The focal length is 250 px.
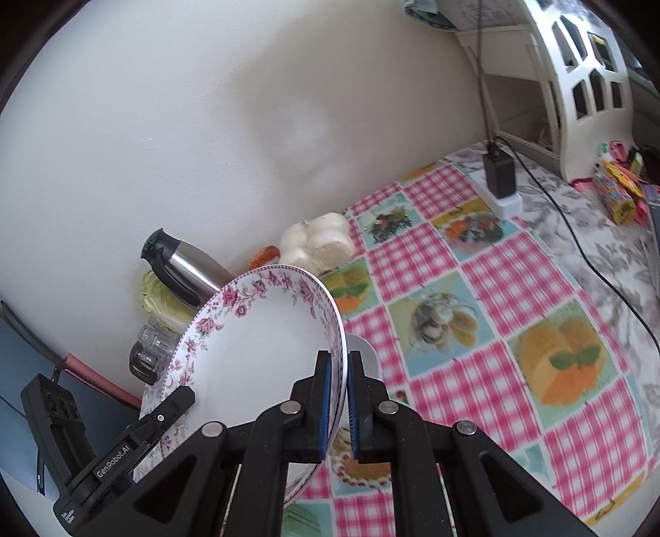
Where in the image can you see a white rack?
(578, 83)

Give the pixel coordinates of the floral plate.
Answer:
(255,352)

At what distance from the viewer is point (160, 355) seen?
0.618 m

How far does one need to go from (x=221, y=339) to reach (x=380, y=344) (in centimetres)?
20.6

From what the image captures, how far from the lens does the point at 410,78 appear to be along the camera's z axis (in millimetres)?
394

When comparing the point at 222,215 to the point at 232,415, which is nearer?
the point at 232,415

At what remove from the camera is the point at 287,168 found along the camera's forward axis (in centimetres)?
52.4

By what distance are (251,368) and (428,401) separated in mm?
195

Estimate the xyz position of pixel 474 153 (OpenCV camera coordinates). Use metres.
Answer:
(0.314, -0.307, 0.442)

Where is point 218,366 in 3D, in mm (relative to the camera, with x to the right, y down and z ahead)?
(-100, 65, 197)

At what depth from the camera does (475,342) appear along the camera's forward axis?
10.22 inches

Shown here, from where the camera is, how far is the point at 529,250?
0.271 metres

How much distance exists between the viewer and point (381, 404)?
7.9cm

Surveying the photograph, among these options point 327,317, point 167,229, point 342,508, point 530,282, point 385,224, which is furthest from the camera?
point 167,229

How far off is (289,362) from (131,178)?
25.96 inches

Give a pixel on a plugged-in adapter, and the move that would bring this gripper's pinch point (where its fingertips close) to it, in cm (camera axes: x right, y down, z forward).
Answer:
(499, 174), offset (23.2, -20.2, 14.6)

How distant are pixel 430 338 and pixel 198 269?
1.502 feet

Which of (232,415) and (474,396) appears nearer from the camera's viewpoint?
(232,415)

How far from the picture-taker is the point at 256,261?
570mm

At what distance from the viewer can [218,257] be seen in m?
0.659
